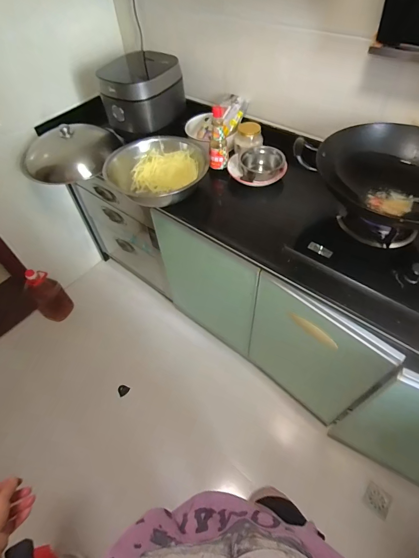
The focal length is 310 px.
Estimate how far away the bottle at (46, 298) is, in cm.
162.7
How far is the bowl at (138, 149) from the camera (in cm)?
106.7
